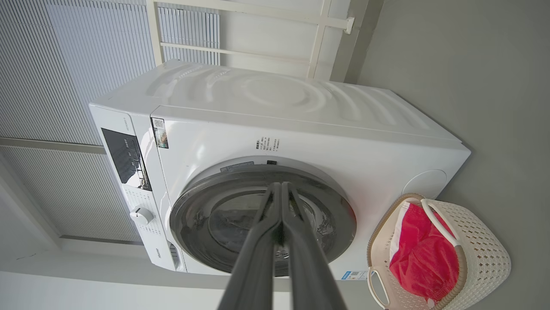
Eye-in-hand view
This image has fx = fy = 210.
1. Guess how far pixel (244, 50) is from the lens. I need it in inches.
47.2 in
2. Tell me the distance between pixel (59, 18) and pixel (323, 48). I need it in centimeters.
146.0 cm
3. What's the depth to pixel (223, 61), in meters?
1.207 m
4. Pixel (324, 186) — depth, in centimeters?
44.8 cm
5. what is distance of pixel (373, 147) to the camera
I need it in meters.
0.437 m
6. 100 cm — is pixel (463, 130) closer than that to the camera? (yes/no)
Yes
